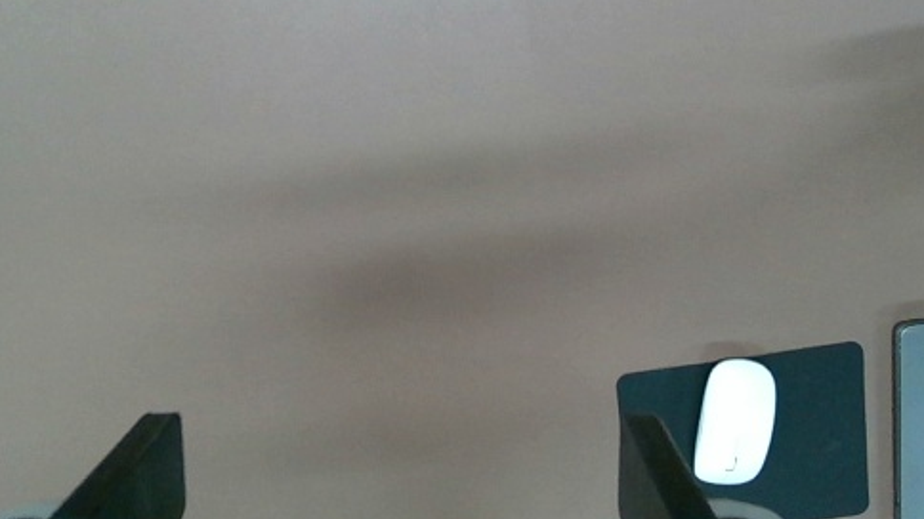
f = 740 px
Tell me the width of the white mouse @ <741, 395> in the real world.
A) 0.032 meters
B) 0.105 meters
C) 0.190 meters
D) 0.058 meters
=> D
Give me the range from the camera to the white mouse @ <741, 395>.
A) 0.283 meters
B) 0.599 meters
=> B
